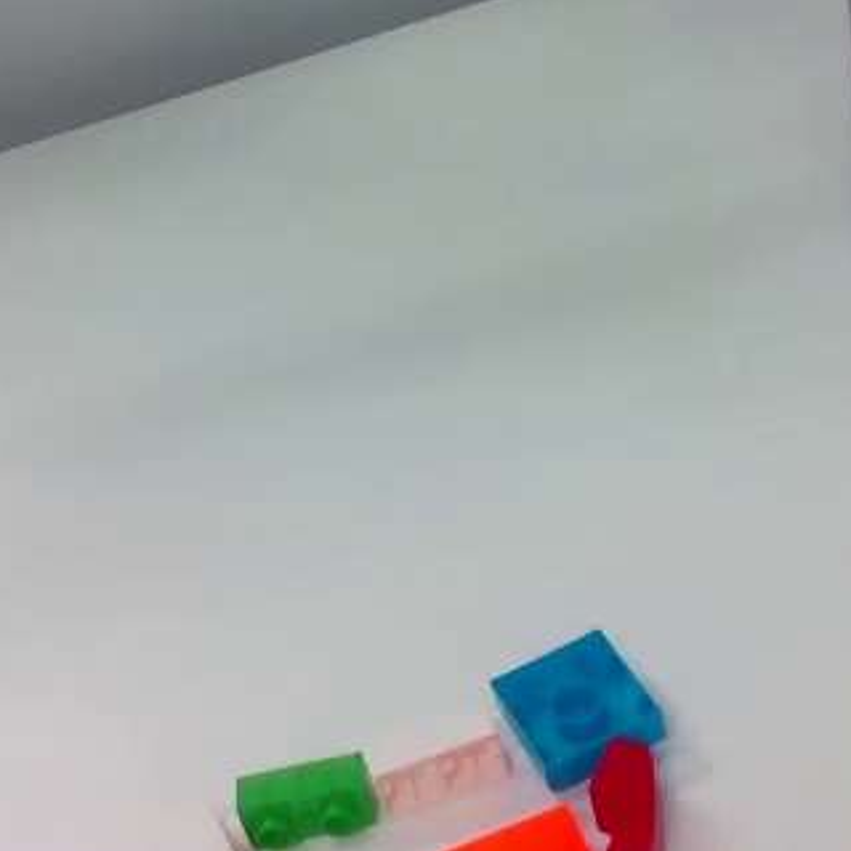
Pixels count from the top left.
**If a crop box centered on the green block located at (315, 799) were slid until it was centered on the blue square block located at (570, 700), would it slide left or right?
[A] left
[B] right**
[B]

**To swap the places of the blue square block located at (570, 700) and the green block located at (315, 799), which way in the image must the green block located at (315, 799) move, left or right?
[A] left
[B] right**
[B]

